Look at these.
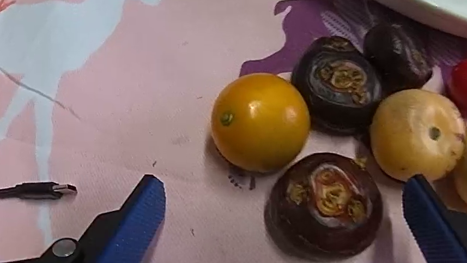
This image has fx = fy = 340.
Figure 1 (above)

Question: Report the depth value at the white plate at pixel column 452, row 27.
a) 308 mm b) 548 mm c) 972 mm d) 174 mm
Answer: d

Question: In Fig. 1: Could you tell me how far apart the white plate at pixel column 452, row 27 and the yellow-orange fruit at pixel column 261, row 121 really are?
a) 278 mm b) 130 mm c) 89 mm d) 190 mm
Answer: b

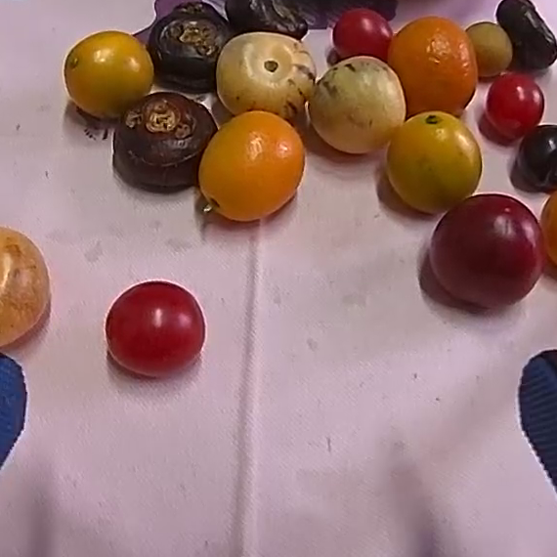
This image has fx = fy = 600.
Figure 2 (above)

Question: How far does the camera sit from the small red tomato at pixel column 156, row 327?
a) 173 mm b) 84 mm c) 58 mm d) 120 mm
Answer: a

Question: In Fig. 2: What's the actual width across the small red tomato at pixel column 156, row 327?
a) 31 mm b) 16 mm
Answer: a

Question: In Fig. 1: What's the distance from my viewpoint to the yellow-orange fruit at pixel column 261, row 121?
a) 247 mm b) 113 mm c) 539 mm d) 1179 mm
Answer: b

